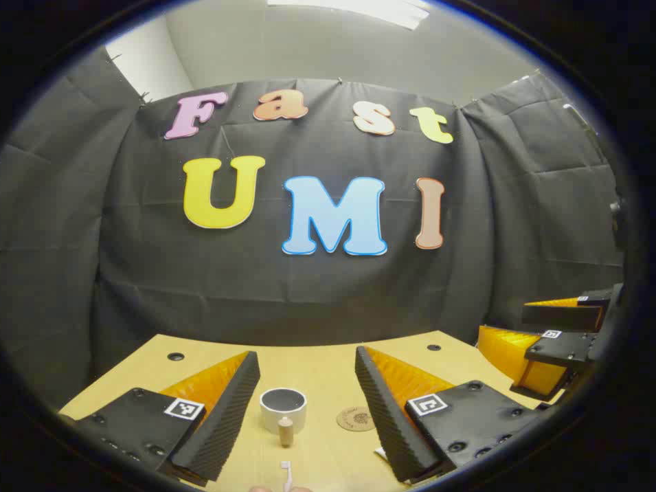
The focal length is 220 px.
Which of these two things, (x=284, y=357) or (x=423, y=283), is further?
(x=423, y=283)

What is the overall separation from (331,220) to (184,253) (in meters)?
0.444

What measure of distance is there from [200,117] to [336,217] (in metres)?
0.641

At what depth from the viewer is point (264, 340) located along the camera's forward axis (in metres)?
0.560

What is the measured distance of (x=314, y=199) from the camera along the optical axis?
608 mm

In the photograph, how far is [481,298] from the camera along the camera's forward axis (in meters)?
0.673

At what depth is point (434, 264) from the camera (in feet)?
2.174

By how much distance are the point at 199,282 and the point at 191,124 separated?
63.1 centimetres

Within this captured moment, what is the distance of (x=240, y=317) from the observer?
0.554 meters

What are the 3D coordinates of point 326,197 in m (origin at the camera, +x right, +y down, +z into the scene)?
(-0.002, -0.157, 0.613)

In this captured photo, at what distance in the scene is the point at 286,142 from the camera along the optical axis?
1.994 feet

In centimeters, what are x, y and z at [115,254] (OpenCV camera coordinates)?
(-73.0, 2.9, 49.2)

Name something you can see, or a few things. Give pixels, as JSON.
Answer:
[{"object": "white cup", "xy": [283, 408]}, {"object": "round brown coaster", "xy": [356, 418]}, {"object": "toothbrush", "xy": [288, 484]}]

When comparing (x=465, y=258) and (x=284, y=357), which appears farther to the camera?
(x=465, y=258)

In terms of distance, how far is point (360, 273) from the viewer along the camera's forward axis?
62.0cm

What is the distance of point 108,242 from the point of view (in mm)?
489

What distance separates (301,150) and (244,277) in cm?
46.2
